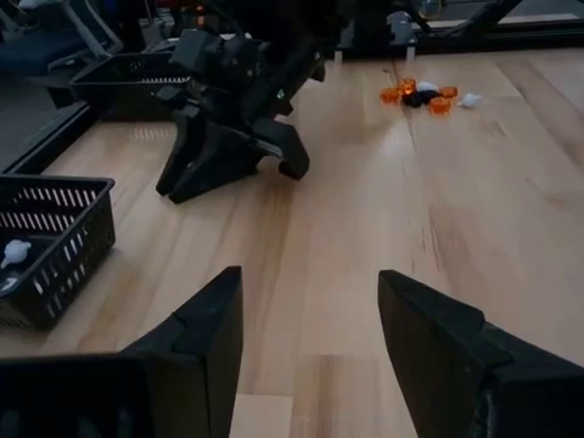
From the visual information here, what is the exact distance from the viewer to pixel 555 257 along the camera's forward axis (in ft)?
0.865

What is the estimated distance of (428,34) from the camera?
1.933ft

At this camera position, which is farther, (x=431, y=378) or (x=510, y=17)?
(x=510, y=17)

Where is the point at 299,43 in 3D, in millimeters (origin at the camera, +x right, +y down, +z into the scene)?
(7, -160, 359)

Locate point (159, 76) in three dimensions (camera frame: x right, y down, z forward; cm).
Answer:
(-18.3, -19.8, 54.7)

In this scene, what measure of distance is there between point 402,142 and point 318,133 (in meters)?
0.090

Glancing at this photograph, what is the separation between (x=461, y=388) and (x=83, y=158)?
18.01 inches

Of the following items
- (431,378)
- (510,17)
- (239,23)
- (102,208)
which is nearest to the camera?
(431,378)

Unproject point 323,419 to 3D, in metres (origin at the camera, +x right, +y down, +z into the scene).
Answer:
(0.016, 0.100, 0.196)

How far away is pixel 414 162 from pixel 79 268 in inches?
11.47

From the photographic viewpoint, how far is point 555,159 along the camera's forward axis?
35.1cm

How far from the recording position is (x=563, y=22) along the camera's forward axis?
23.00 inches

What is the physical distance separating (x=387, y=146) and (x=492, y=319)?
211mm

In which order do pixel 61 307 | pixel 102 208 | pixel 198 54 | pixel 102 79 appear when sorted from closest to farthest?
pixel 61 307
pixel 102 208
pixel 198 54
pixel 102 79

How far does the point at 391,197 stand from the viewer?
330 millimetres

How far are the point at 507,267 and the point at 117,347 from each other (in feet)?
0.842

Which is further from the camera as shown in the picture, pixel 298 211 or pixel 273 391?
pixel 298 211

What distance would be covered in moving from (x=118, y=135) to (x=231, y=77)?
0.216 m

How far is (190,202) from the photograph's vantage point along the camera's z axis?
0.351m

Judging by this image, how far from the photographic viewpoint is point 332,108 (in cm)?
47.3

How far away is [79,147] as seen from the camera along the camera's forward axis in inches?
17.89

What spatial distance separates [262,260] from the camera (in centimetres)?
28.6

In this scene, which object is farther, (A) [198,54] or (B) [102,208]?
(A) [198,54]
